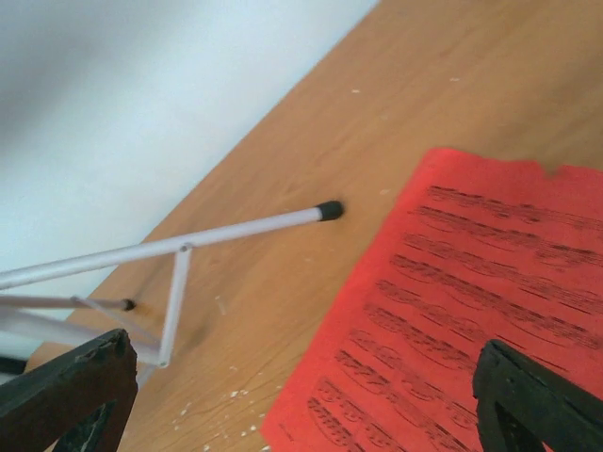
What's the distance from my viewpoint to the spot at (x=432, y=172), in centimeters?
roughly 32.4 centimeters
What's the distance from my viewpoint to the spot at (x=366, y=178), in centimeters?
roughly 37.6 centimeters
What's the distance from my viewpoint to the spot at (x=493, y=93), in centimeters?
roughly 32.0 centimeters
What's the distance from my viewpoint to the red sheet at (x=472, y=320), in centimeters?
roughly 24.8 centimeters
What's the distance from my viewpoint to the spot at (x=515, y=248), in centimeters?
roughly 25.1 centimeters
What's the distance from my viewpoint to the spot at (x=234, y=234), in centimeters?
roughly 32.6 centimeters
